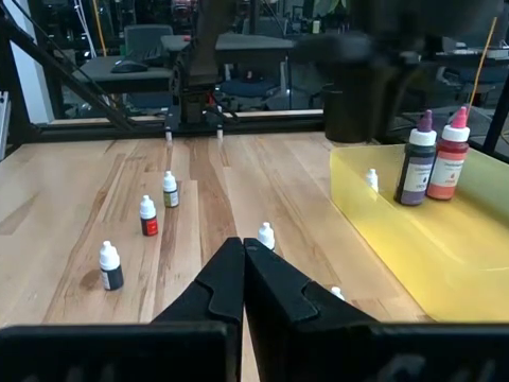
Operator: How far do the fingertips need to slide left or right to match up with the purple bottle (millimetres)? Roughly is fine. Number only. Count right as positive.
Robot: +247
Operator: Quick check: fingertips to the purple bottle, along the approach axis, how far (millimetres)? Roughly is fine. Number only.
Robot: 315
